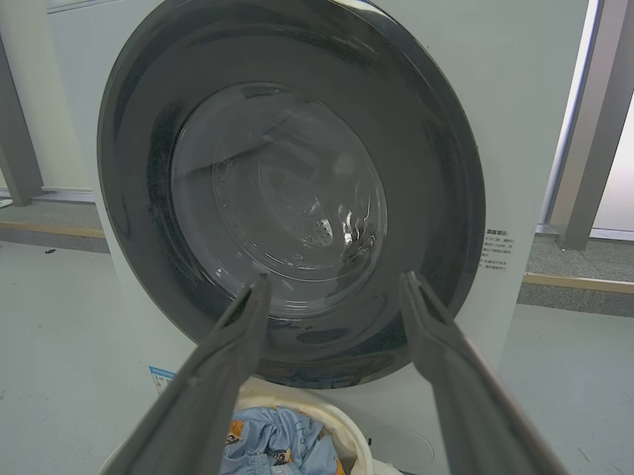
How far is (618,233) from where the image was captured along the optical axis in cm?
114.0

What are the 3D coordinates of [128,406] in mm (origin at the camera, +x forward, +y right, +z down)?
(737, -421, 378)

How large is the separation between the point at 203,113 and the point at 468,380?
437 millimetres

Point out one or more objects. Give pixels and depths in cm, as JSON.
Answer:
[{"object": "clothes", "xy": [277, 442], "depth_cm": 43.2}, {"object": "door", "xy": [435, 165], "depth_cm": 30.9}]

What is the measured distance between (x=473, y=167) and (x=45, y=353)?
3.790 ft

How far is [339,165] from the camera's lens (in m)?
0.41

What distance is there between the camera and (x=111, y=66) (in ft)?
1.39

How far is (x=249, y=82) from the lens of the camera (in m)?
0.38

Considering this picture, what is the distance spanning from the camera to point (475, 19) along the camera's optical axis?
0.29m

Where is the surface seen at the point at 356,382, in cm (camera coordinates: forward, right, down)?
(43.2, 5.2, 19.3)

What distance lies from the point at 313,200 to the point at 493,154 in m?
0.23

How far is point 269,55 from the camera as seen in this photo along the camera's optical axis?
1.114 feet

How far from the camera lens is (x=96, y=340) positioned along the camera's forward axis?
96.0 cm

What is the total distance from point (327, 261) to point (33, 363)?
36.27 inches

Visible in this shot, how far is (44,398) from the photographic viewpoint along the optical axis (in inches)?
29.98

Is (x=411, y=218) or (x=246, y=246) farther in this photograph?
(x=246, y=246)

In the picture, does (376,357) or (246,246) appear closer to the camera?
(376,357)

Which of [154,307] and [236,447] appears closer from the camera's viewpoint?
[236,447]
